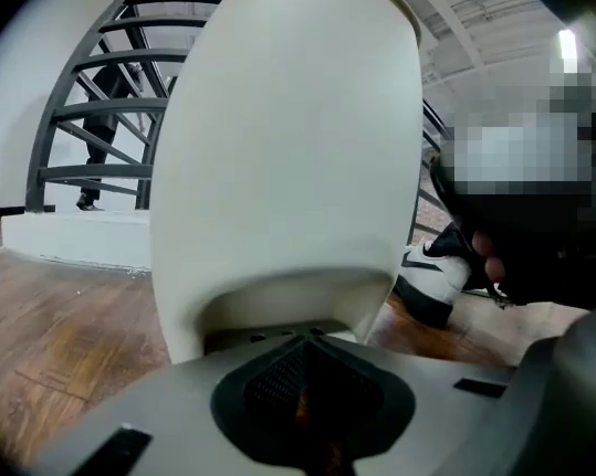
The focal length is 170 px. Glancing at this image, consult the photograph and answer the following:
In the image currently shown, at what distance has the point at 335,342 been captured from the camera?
0.085 metres

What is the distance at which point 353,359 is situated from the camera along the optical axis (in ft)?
0.215

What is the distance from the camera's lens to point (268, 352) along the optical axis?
7.5 cm

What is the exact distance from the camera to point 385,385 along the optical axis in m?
0.044

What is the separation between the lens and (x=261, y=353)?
0.241ft
